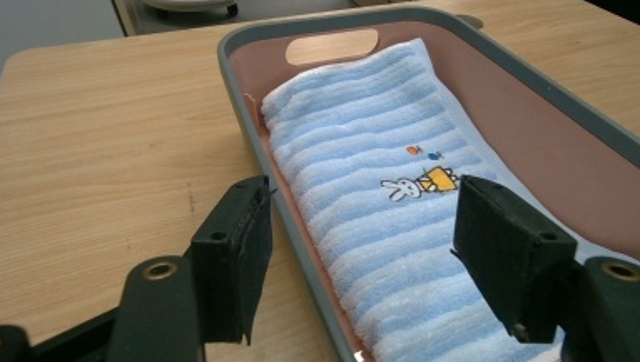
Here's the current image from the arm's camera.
### From the camera's viewpoint, is the towel at (x=373, y=149) closer in than the spot at pixel (x=294, y=302)?
A) No
B) Yes
A

### what is distance of the spot at pixel (x=538, y=246) to the camera
A) 0.046 m
B) 0.069 m
B

### How far is the spot at pixel (x=575, y=307) to the towel at (x=373, y=149)?
A) 0.214 m
B) 0.327 m
C) 0.140 m
A

### What distance is the spot at pixel (x=411, y=334) from the camera at?
A) 0.756 m
B) 0.182 m
C) 0.090 m
D) 0.371 m
B

